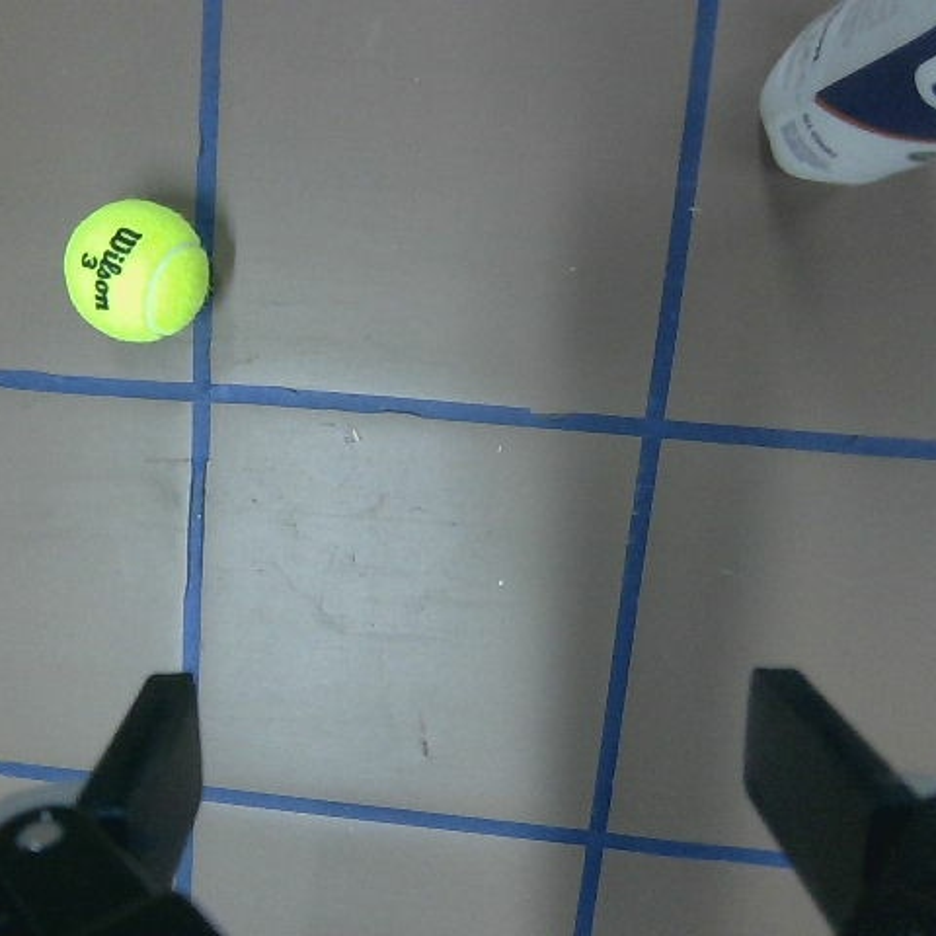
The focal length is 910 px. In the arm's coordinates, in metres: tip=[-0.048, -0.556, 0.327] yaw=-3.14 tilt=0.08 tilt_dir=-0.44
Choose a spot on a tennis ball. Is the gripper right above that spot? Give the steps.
Tennis ball: at (137, 262)
Spot straight below the gripper: (485, 432)
Offset right in the image ≈ -0.157 m
Offset up in the image ≈ 0.086 m
Image right, in the arm's axes = (cos(yaw), sin(yaw)) = (cos(-3.14), sin(-3.14)) = (-1.000, -0.002)
Image up, in the arm's axes = (-sin(yaw), cos(yaw)) = (0.002, -1.000)
Move = offset right · image right + offset up · image up = -0.157 · (-1.000, -0.002) + 0.086 · (0.002, -1.000) = (0.157, -0.086) m
Target = tip + move = (-0.048, -0.556) + (0.157, -0.086) = (0.109, -0.642) m
Length of the move = √(0.157² + (-0.086)²) = 0.179 m
Lined up (within 0.02 m)? 0.179 ≥ 0.02, so no
